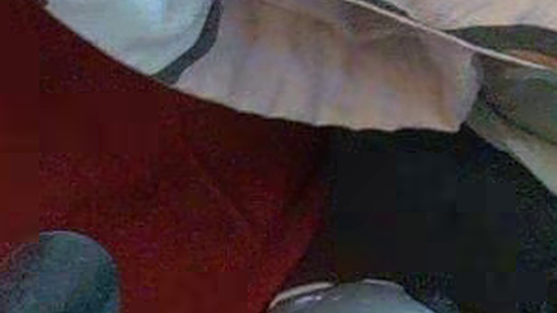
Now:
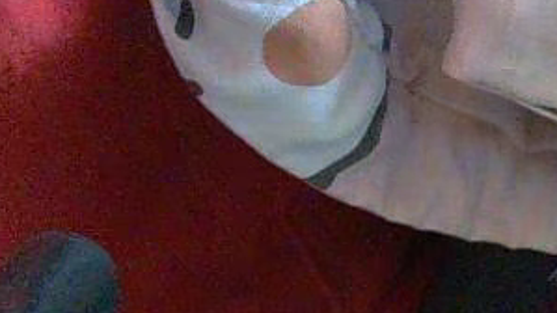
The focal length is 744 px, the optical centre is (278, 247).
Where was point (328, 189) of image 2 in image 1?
[176, 83]
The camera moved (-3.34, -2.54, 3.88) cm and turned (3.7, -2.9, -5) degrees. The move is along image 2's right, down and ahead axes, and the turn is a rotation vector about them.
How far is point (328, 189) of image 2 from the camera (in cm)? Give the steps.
Same point in image 1: (176, 83)
Lens distortion: small
Corrected for the turn = (176, 83) rotated by (-3.7, 2.9, 5) degrees = (227, 127)
Disparity in x = 227 - 328 = -101 px
Pixels from centre = 227 - 278 = -51 px
Depth = (focal length · move right - pixels from centre · move ahead) / disparity = (744 · (-3.34) - (-51) · 3.88) / (-101) = (-2484.96 - (-197.88)) / (-101) = -2287.08 / (-101) = 22.6 cm
